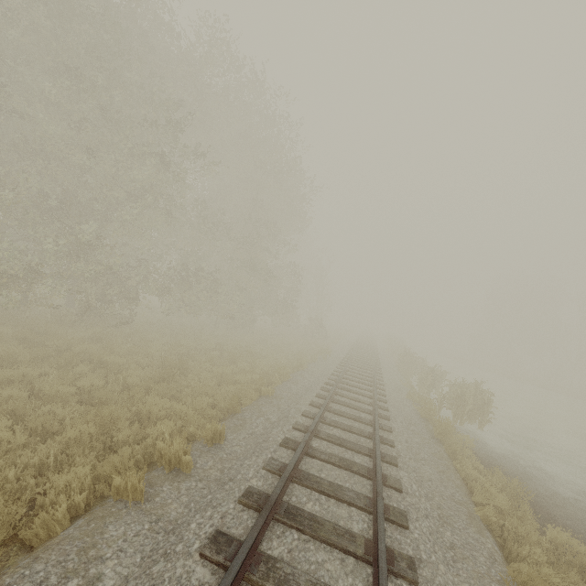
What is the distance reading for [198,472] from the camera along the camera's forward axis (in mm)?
4957

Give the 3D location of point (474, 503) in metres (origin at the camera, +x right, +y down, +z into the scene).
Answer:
(4.12, 4.77, 6.64)

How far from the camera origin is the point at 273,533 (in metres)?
3.88

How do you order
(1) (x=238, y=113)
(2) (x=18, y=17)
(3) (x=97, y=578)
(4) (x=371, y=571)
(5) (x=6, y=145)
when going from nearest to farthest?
(3) (x=97, y=578)
(4) (x=371, y=571)
(2) (x=18, y=17)
(5) (x=6, y=145)
(1) (x=238, y=113)

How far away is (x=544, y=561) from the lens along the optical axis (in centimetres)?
506

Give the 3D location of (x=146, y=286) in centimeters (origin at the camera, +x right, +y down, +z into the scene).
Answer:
(-757, -36, 1518)

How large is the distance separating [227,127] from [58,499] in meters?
19.4

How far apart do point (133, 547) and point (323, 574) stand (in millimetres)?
2248

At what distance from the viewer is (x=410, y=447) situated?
800cm

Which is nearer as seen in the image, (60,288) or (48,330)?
(48,330)

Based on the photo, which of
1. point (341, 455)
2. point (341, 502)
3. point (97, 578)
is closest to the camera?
point (97, 578)

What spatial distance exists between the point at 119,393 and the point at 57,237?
313 inches

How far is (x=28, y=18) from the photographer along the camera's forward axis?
975cm

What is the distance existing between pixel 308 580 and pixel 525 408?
2631 centimetres

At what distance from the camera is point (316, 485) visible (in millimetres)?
5023

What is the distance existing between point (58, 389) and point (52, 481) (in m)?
2.58

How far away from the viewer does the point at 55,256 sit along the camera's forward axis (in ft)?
40.3

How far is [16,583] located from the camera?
110 inches

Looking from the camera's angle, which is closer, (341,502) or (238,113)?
(341,502)

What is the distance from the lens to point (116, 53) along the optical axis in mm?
11094

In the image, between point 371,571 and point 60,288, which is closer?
point 371,571

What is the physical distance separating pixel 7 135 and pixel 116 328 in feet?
30.9

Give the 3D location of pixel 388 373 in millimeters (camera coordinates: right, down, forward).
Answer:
(6092, 5101, 18656)
